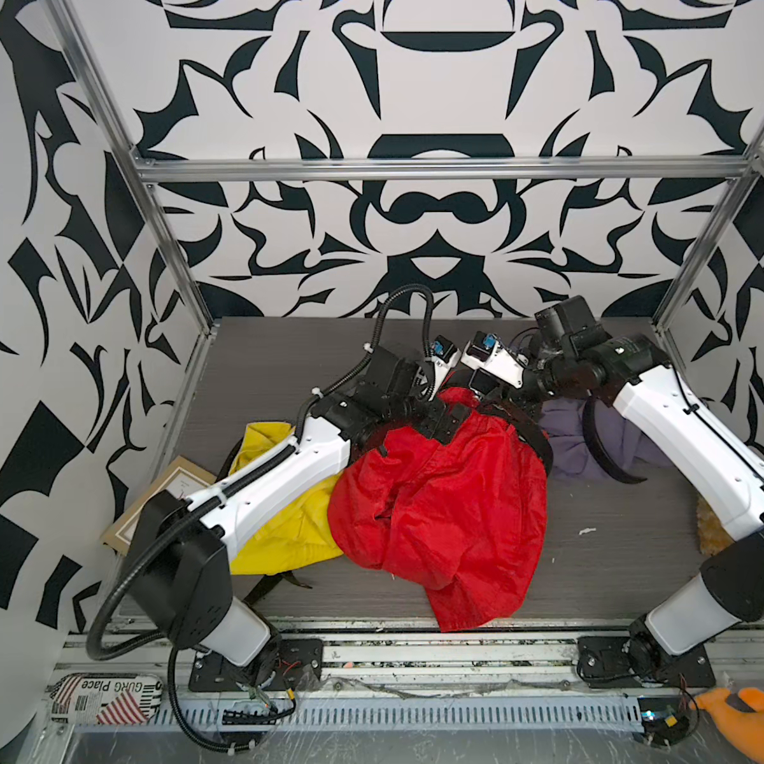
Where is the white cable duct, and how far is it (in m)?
(387, 712), 0.716 m
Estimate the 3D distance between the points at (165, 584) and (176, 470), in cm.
55.4
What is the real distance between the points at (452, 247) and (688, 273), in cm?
55.4
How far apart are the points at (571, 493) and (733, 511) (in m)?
0.494
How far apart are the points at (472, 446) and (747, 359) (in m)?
0.608
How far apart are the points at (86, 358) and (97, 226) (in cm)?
23.5
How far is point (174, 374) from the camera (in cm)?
116.0
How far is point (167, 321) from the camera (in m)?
1.104
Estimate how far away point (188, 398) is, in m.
1.128
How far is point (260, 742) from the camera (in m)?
0.689
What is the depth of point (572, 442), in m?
0.960
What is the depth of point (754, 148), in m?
0.908
